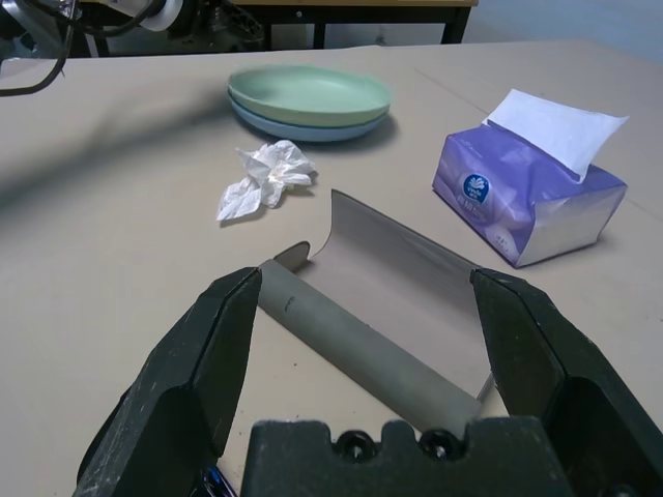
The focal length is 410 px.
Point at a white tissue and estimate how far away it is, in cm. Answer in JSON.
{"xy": [280, 166], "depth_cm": 35.5}
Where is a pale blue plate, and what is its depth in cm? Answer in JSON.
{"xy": [300, 134], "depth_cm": 41.7}
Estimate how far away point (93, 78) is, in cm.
51.0
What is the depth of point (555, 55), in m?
0.871
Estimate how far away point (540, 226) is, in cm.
30.0
